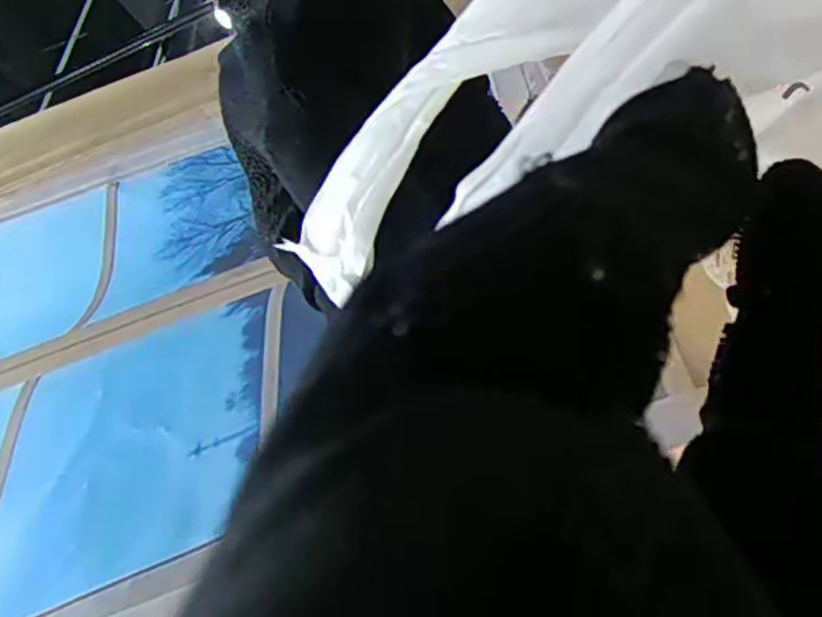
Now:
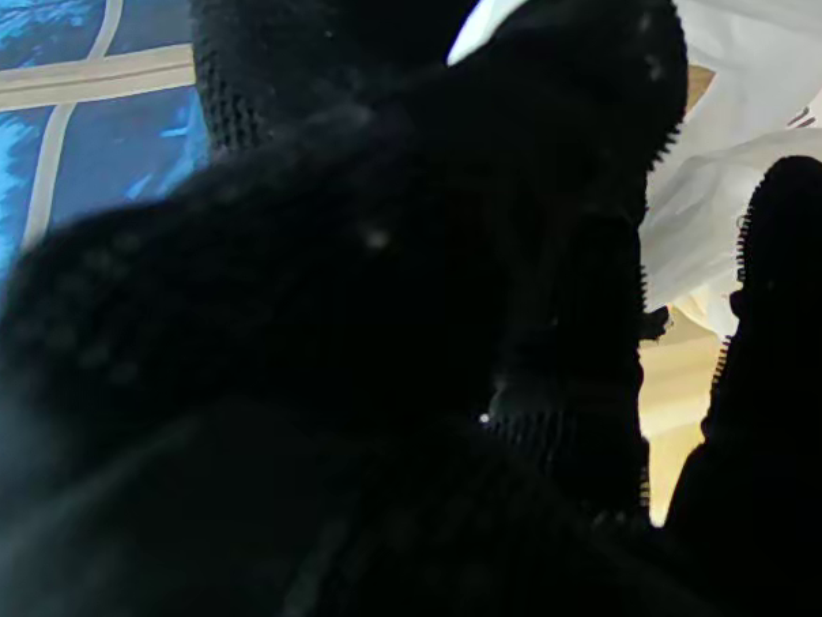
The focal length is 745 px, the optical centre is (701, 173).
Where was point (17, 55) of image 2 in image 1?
[239, 255]
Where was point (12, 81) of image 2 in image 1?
[239, 275]
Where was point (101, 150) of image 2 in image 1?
[310, 316]
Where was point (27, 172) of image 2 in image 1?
[258, 344]
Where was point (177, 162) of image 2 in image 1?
hidden
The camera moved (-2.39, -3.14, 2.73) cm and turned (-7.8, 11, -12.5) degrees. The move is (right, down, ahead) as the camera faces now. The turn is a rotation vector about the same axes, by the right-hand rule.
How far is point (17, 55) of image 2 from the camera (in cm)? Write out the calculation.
In image 1: (239, 255)
Lens distortion: too large to triangulate
Depth by eye ≈ 61.5 cm
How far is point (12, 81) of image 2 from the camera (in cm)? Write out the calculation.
In image 1: (239, 275)
Lens distortion: too large to triangulate
Depth by eye ≈ 59.0 cm
